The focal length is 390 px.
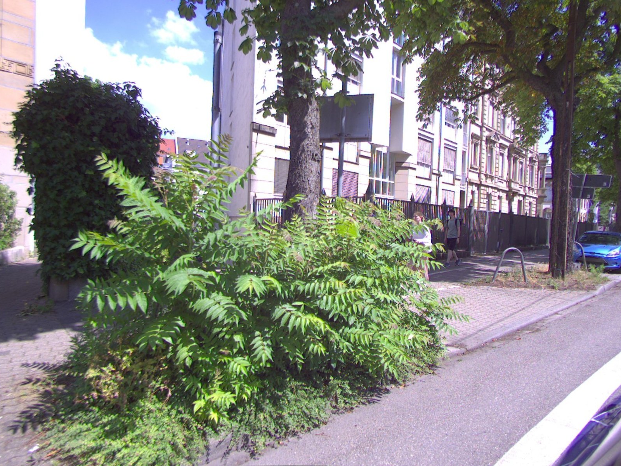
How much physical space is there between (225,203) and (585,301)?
27.1 feet

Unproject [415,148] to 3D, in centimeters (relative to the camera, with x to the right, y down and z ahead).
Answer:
(656, -511, 2444)

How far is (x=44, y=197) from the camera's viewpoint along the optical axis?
505 centimetres

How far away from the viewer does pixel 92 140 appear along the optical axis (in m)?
5.19

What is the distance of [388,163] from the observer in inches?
926

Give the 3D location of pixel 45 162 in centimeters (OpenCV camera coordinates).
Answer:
(-355, -91, 501)

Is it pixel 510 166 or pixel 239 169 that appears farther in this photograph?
pixel 510 166

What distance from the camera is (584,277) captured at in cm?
1039

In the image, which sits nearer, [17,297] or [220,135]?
[220,135]

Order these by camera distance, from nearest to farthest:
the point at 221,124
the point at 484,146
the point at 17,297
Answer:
the point at 221,124 → the point at 17,297 → the point at 484,146

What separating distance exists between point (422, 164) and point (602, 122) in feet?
32.8

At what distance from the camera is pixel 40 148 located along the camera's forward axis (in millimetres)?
4887

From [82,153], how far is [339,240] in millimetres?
3932

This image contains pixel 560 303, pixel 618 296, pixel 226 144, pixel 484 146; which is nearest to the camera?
pixel 226 144

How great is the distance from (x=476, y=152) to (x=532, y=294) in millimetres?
26176

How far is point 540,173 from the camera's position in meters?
46.0

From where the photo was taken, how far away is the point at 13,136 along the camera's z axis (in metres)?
5.06

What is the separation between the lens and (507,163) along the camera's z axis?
37009mm

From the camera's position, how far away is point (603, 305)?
314 inches

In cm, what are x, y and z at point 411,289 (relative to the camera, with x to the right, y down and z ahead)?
(211, 113, 818)

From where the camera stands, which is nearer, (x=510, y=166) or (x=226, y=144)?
(x=226, y=144)

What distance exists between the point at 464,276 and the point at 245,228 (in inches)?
343

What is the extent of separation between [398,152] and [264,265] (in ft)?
72.7
